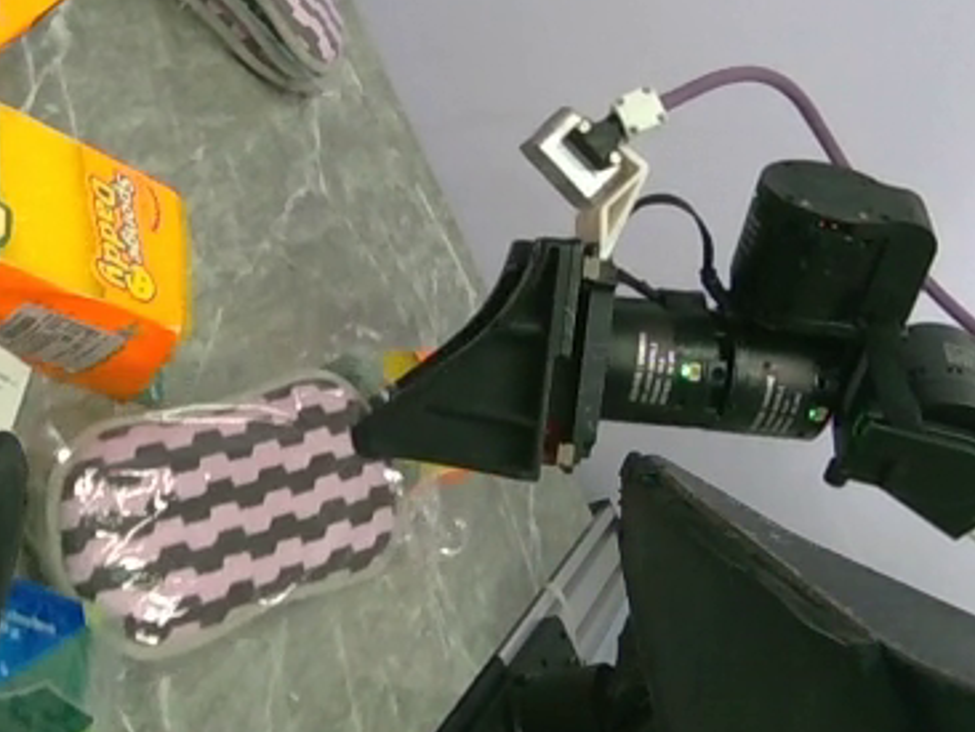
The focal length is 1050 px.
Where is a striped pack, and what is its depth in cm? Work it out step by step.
Position in the image: (230, 512)
Edges: (198, 404), (252, 621)
Apparent span = √((252 − 198)² + (621 − 404)²) = 224 px
Actual span ≈ 9.0 cm
Distance from the camera = focal length × actual span ÷ apparent span = 1050 × 9.0 ÷ 224 = 42.2 cm
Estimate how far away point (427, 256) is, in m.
0.800
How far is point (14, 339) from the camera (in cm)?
41.1
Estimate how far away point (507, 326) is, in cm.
42.9
